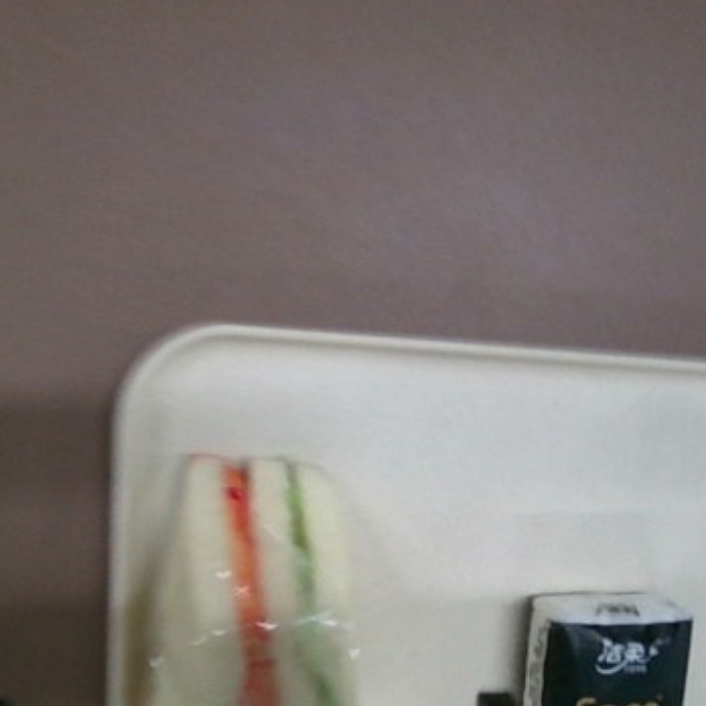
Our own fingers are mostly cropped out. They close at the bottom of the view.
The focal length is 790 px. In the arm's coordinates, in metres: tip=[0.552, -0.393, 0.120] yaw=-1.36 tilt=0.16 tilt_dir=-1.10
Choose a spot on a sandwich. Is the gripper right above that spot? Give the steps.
Sandwich: at (254, 704)
Where the gripper would land: (272, 597)
Gap right in the picture ≈ -0.007 m
Gap up in the picture ≈ -0.027 m
Picture right, in the arm's axes = (cos(yaw), sin(yaw)) = (cos(-1.36), sin(-1.36)) = (0.209, -0.978)
Picture up, in the arm's axes = (-sin(yaw), cos(yaw)) = (0.978, 0.209)
Move = gap right × picture right + gap up × picture up = -0.007 × (0.209, -0.978) + (-0.027) × (0.978, 0.209) = (-0.028, 0.001) m
New position = tip + move = (0.552, -0.393) + (-0.028, 0.001) = (0.524, -0.392) m
Distance to move = √((-0.028)² + 0.001²) = 0.028 m
Lined up (within 0.02 m)? 0.028 ≥ 0.02, so no
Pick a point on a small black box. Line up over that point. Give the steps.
Small black box: at (607, 692)
Where the gripper would land: (272, 597)
Gap right in the picture ≈ 0.115 m
Gap up in the picture ≈ -0.046 m
Picture right, in the arm's axes = (cos(yaw), sin(yaw)) = (cos(-1.36), sin(-1.36)) = (0.209, -0.978)
Picture up, in the arm's axes = (-sin(yaw), cos(yaw)) = (0.978, 0.209)
Move = gap right × picture right + gap up × picture up = 0.115 × (0.209, -0.978) + (-0.046) × (0.978, 0.209) = (-0.021, -0.122) m
New position = tip + move = (0.552, -0.393) + (-0.021, -0.122) = (0.531, -0.515) m
Distance to move = √((-0.021)² + (-0.122)²) = 0.124 m
Lined up before the move (within 0.02 m)? 0.124 ≥ 0.02, so no
